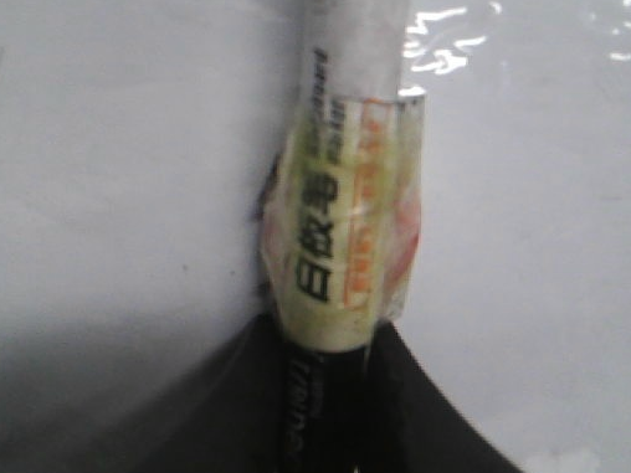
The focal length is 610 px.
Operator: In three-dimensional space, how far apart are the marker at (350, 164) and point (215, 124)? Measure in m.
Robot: The distance is about 0.037 metres.
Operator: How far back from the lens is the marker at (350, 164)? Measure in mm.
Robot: Estimated at 83 millimetres.
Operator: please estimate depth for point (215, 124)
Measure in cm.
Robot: Roughly 11.0 centimetres from the viewpoint.
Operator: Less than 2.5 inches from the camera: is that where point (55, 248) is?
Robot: no
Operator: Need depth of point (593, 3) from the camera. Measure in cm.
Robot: It's about 11.3 centimetres away.
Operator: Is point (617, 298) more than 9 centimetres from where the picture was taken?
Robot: yes
